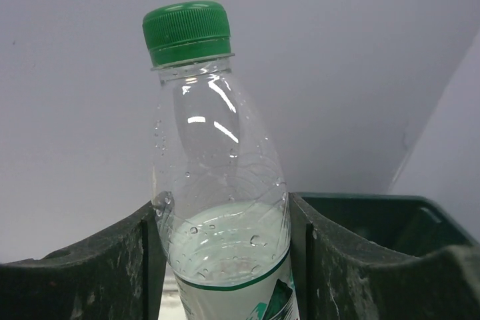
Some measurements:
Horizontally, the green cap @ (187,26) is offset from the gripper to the left.
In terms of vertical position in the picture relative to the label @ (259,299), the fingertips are further up.
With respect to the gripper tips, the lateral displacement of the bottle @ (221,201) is 0.1cm left.
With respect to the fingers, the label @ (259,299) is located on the right.
